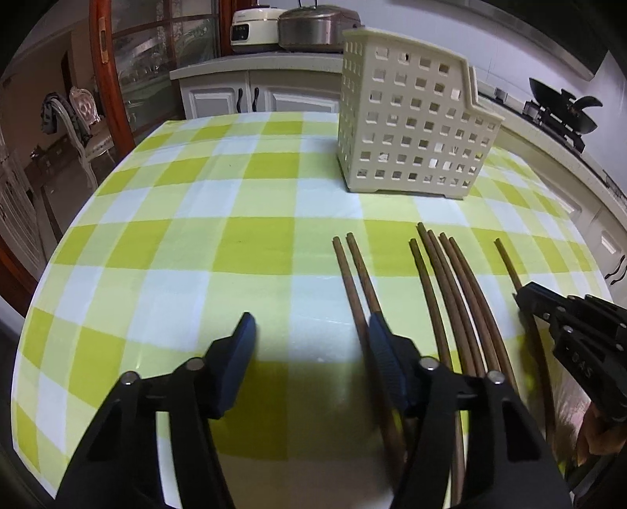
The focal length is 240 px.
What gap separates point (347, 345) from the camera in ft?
0.437

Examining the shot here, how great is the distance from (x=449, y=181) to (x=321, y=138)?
0.176 metres

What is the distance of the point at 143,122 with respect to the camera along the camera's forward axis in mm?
761

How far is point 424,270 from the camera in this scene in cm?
16.4

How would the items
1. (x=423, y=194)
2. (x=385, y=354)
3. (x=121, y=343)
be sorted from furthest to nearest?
(x=423, y=194), (x=121, y=343), (x=385, y=354)

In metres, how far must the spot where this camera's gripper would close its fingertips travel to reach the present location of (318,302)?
0.021

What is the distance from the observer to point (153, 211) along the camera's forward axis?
20.1 centimetres

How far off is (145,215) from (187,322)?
0.136 meters

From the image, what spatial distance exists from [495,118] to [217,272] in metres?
0.272

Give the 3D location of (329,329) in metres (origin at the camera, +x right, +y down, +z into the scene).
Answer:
(0.010, 0.043, 0.139)

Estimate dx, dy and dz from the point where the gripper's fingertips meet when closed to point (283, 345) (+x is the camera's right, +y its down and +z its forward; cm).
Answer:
(-1.7, 1.6, 0.1)

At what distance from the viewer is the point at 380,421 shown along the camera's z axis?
0.105 metres

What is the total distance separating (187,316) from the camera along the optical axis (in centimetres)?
13.9

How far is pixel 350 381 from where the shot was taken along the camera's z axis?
0.394 ft

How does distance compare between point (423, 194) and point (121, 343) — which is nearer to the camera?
point (121, 343)

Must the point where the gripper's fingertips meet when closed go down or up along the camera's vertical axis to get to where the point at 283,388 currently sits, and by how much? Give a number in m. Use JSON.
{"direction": "down", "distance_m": 0.036}

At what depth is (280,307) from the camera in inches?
5.80

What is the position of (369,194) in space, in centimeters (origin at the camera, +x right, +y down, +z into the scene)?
(5.4, -6.1, 22.2)

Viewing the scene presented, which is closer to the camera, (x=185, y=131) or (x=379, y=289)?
(x=379, y=289)

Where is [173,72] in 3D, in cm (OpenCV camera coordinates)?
(-54.8, -73.1, 62.1)

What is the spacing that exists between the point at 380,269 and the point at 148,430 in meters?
0.162

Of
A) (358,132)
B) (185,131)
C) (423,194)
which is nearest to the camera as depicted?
(358,132)

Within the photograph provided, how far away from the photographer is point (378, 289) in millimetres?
158

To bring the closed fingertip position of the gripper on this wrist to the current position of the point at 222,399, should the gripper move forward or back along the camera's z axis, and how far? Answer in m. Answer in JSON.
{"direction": "back", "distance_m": 0.065}

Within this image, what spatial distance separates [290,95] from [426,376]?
2.402ft

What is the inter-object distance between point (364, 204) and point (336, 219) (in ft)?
0.116

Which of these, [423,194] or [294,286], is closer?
[294,286]
